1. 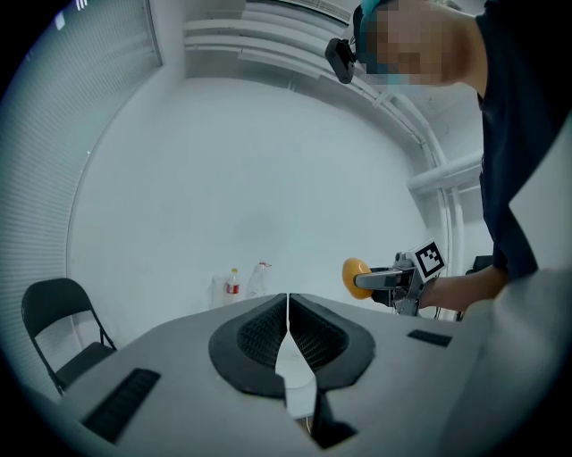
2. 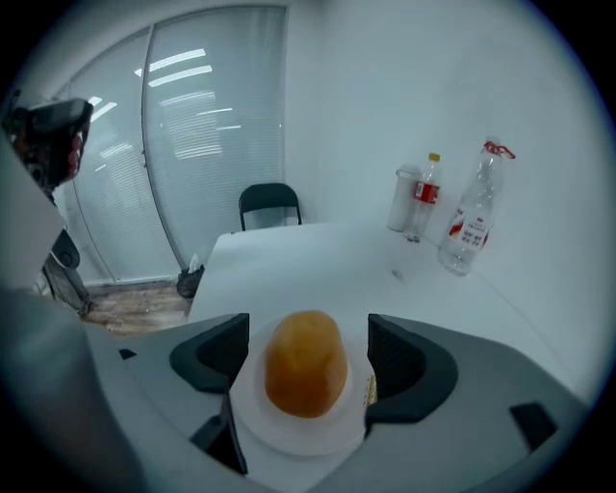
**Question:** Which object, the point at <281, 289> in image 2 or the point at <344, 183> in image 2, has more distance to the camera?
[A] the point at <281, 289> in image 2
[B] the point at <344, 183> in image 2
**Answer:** [B]

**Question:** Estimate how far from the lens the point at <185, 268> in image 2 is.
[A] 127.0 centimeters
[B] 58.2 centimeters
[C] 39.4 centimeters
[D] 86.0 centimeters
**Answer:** [A]

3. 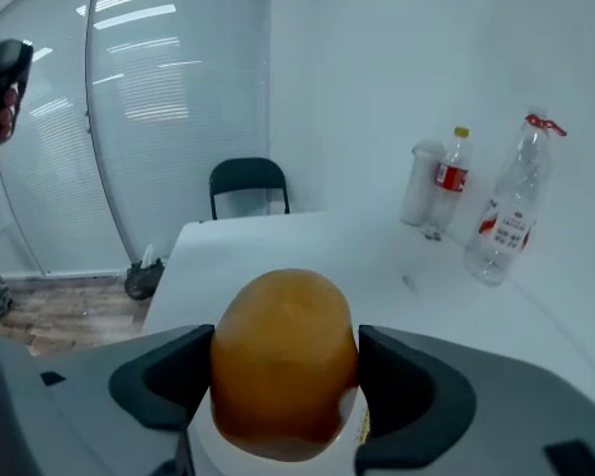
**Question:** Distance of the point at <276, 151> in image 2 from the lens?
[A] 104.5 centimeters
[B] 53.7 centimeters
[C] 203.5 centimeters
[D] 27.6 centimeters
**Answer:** [A]

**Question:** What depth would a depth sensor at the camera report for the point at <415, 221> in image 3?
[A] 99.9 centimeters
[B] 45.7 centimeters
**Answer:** [B]

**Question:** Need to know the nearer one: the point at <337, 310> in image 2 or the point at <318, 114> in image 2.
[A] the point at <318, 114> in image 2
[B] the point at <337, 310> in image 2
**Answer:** [B]

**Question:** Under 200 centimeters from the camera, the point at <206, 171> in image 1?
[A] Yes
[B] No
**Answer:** [A]

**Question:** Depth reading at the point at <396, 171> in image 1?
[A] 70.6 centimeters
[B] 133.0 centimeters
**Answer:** [B]

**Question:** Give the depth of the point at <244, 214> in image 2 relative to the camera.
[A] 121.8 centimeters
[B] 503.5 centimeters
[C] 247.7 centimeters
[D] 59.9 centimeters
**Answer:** [A]

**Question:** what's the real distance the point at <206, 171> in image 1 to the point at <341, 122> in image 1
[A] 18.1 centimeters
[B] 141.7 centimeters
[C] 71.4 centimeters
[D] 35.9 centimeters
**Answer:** [B]

